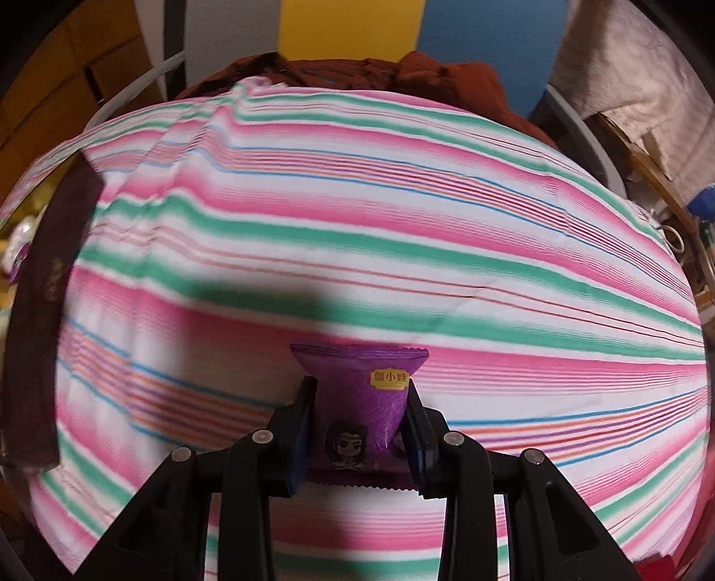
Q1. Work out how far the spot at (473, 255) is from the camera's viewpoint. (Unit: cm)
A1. Approx. 16.2 centimetres.

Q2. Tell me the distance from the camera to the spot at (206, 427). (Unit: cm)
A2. Approx. 11.3 centimetres.

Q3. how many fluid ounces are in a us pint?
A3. 16 fluid ounces

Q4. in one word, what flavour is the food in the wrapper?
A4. unknown

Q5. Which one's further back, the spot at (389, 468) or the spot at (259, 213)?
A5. The spot at (259, 213).

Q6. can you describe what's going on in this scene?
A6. a black two-fingered gripper is holding a small shiny purple packet over a surface covered with a striped cloth in pink, green, white and blue. there's a dark-sided box at the left edge, and some reddish-brown fabric is bunched up at the far side. a chair back with grey, yellow and blue panels stands behind it.

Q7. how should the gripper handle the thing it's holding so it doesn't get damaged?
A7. squeeze it gently from both sides so the wrapper doesn't burst and whatever's inside doesn't get crushed.

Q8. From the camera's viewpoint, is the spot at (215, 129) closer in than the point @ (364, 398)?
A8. No.

